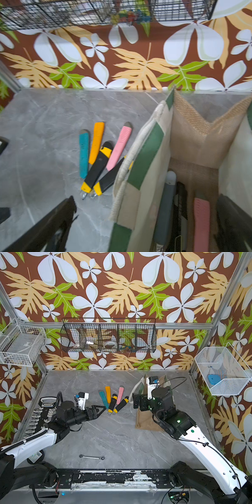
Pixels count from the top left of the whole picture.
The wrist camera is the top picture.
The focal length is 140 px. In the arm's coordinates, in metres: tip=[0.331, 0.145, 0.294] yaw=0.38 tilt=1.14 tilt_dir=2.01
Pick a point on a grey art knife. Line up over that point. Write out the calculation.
Grey art knife: at (165, 206)
Where the gripper would land: (157, 234)
Offset right in the image ≈ 0.021 m
Offset up in the image ≈ 0.050 m
Image right, in the arm's axes = (cos(yaw), sin(yaw)) = (cos(0.38), sin(0.38)) = (0.929, 0.371)
Image up, in the arm's axes = (-sin(yaw), cos(yaw)) = (-0.371, 0.929)
Move = offset right × image right + offset up × image up = 0.021 × (0.929, 0.371) + 0.050 × (-0.371, 0.929) = (0.001, 0.054) m
Goal = tip + move = (0.331, 0.145) + (0.001, 0.054) = (0.332, 0.199) m
Length of the move = √(0.001² + 0.054²) = 0.054 m
Already lined up (within 0.02 m)? 0.054 ≥ 0.02, so no
